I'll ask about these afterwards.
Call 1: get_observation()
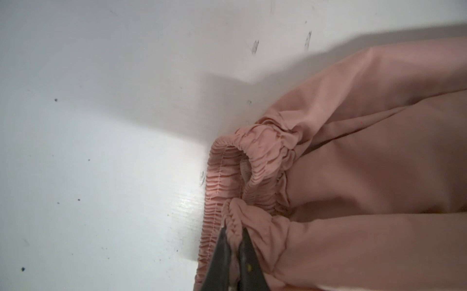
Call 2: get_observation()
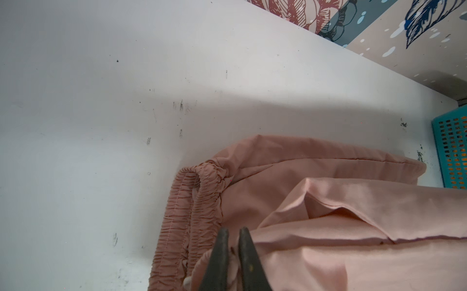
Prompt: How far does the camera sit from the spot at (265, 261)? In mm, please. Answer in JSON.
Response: {"estimate_mm": 143}

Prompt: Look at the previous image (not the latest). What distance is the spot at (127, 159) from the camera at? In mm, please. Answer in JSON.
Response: {"estimate_mm": 134}

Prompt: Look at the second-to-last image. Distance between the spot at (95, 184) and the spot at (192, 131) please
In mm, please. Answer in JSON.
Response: {"estimate_mm": 93}

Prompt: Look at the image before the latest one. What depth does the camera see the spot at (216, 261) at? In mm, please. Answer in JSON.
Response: {"estimate_mm": 69}

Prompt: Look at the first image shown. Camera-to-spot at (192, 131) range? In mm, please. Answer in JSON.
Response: {"estimate_mm": 132}

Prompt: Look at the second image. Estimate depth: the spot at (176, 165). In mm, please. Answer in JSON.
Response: {"estimate_mm": 214}

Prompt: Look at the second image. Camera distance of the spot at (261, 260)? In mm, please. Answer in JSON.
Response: {"estimate_mm": 148}

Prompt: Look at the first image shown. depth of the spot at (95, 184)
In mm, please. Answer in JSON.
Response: {"estimate_mm": 137}

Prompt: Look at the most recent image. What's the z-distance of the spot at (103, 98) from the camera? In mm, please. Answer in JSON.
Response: {"estimate_mm": 198}

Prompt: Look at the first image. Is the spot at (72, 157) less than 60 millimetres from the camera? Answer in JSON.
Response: {"estimate": false}

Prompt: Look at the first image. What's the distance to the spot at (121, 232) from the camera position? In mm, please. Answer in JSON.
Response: {"estimate_mm": 148}

